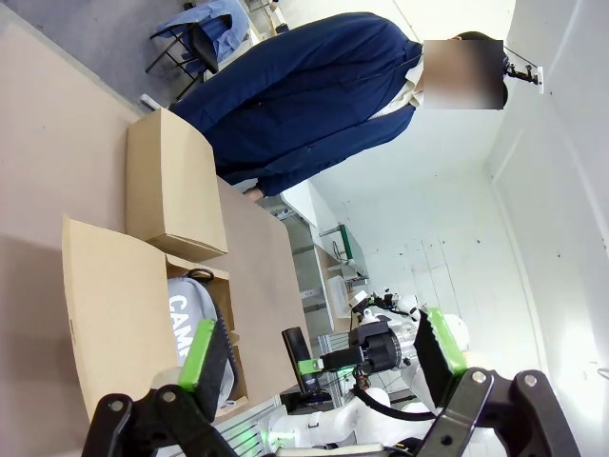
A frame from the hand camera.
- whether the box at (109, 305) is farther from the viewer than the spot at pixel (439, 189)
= No
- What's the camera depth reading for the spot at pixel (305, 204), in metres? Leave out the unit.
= 1.90
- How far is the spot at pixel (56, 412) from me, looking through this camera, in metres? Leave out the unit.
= 0.29
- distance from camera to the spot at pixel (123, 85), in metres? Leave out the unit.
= 1.64
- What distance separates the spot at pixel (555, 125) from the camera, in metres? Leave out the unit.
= 2.13
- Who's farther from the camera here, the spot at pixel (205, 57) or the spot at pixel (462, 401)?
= spot at pixel (205, 57)
